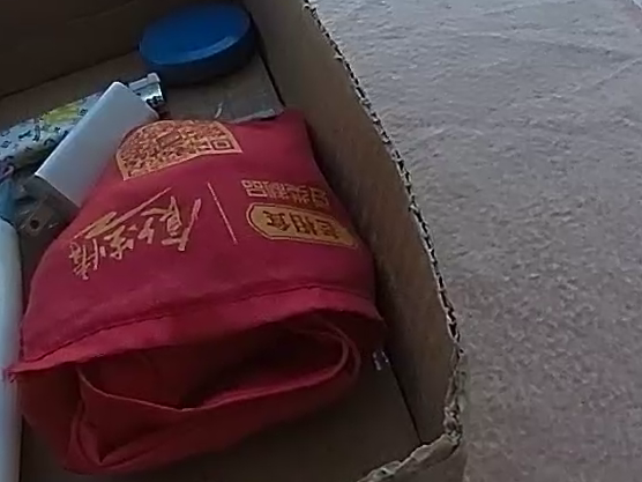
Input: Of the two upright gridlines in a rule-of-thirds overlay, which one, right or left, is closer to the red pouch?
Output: Left.
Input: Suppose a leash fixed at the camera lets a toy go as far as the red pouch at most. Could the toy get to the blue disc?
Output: No.
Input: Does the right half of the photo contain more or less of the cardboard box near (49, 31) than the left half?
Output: Less.
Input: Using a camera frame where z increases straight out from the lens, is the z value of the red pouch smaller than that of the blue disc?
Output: Yes.
